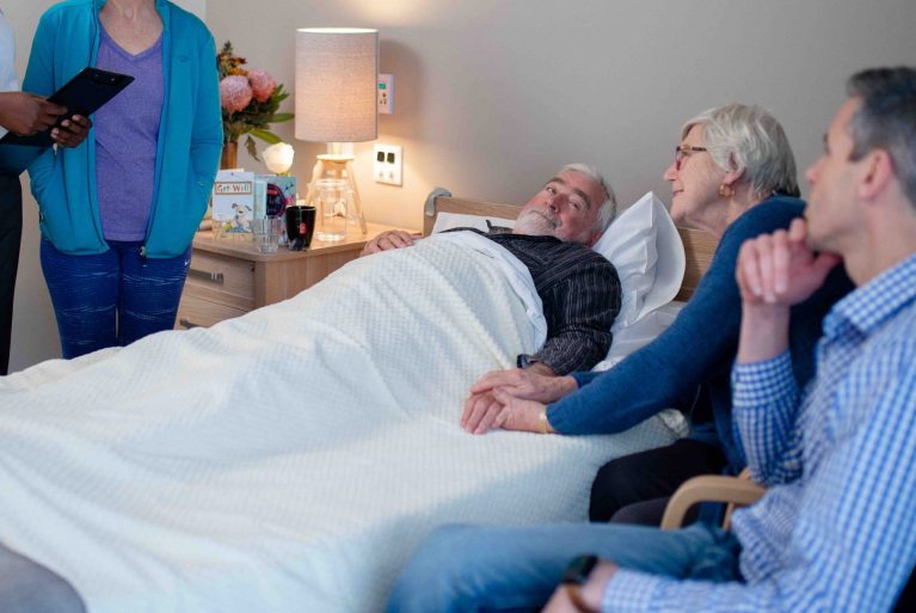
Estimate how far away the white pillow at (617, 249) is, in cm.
239.5
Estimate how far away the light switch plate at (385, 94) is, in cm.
319.1
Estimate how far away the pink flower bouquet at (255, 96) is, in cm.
318.0
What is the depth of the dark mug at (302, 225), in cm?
286.9
